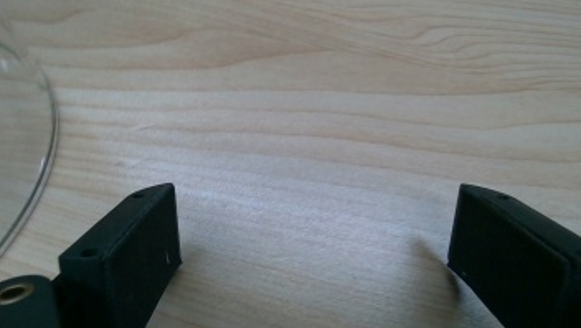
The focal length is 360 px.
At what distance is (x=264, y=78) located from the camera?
0.463 ft

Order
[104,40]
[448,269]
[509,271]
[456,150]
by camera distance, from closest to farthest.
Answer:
[509,271] → [448,269] → [456,150] → [104,40]

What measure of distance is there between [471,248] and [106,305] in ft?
0.251

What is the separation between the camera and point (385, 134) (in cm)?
12.9

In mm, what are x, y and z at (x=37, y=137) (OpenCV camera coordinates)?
(-89, -9, 124)

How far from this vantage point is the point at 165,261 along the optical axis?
80mm

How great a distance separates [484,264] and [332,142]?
63 mm

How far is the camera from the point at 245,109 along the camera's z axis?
13.3 cm

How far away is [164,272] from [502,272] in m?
0.072

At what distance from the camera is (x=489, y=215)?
0.076 m

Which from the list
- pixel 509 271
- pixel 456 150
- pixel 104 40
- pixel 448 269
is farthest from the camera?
pixel 104 40

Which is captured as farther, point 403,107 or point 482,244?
point 403,107

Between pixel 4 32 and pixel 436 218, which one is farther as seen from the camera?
pixel 4 32

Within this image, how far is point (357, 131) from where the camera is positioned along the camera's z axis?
0.130 metres

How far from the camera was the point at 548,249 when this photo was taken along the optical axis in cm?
6.2

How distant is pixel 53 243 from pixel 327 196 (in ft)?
0.279

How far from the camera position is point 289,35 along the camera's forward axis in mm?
154

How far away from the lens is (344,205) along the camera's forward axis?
11.5 cm

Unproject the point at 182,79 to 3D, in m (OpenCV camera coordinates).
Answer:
(-0.042, -0.033, 0.140)

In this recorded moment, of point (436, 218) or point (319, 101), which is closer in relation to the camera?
point (436, 218)

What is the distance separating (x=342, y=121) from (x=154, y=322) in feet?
0.292

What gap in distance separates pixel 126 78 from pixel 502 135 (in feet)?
0.467

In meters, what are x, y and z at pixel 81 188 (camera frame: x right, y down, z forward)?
(-0.068, 0.008, 0.115)
